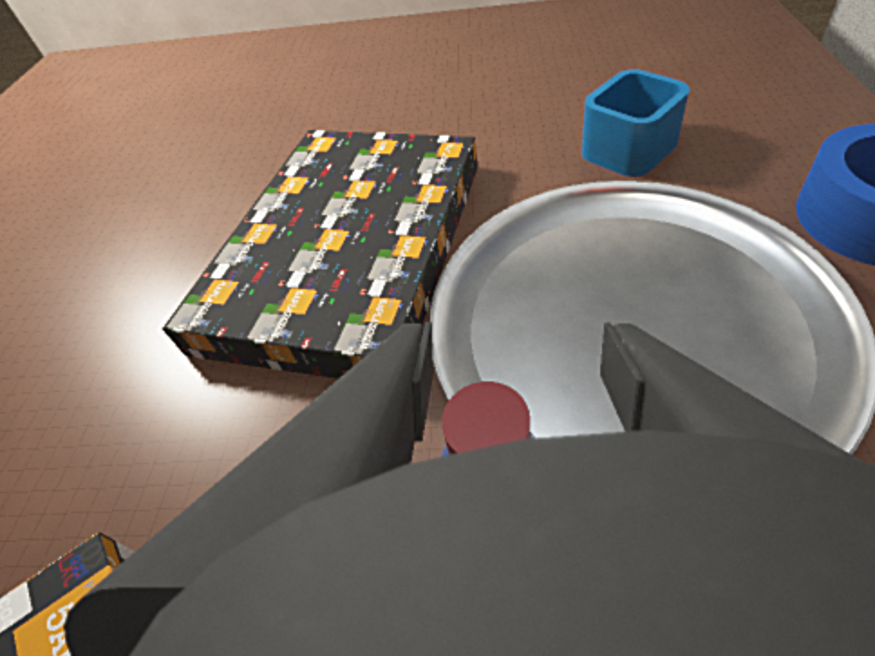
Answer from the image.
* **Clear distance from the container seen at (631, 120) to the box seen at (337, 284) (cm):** 10
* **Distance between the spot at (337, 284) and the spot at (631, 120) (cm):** 27
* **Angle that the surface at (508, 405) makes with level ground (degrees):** 0
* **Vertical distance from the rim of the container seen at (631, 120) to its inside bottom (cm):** 5
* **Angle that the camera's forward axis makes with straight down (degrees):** 39
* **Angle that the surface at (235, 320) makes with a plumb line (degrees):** 90
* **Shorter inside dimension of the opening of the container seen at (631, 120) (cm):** 5
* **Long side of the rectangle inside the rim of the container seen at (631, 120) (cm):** 7
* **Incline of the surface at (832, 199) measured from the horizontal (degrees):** 90
